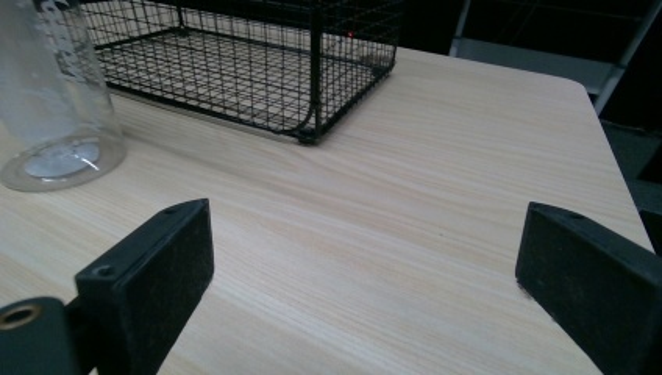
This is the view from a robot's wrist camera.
The jar — depth, in cm? Tell me briefly. Answer "NOT_FOUND" if you can't see it.
Close to 18.0 cm.
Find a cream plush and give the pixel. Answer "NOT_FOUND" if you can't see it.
NOT_FOUND
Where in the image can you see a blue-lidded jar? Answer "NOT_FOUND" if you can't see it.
NOT_FOUND
